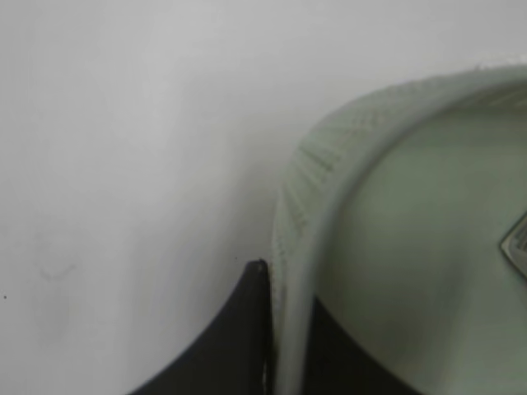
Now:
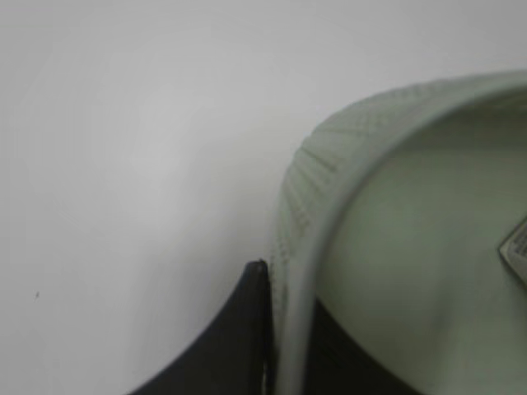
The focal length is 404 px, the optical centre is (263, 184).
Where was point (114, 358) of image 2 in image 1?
[109, 59]
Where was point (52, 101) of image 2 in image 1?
out of view
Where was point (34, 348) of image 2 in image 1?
[2, 34]
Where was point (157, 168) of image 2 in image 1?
out of view
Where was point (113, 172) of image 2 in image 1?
out of view
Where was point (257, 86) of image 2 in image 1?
out of view
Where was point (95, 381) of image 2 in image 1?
[85, 87]
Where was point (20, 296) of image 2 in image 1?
out of view
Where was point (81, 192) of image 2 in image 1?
out of view
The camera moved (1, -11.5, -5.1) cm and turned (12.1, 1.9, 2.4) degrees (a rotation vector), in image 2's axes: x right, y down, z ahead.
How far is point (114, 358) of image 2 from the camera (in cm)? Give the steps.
Same point in image 1: (109, 59)
Lens distortion: small
Corrected for the turn = (109, 59) rotated by (-12.1, -1.9, -2.4) degrees = (97, 154)
Parallax in y = 154 - 358 = -204 px
Pixels from centre = 154 - 184 = -30 px
Depth = (focal length * move down - pixels from centre * move ahead) / parallax = (404 * (-11.5) - (-30) * (-5.1)) / (-204) = (-4646 - 153) / (-204) = -4799 / (-204) = 23.5 cm
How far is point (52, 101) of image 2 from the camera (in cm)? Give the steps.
Same point in image 1: out of view, so can't triangulate
Estimated depth ~ 23.8 cm
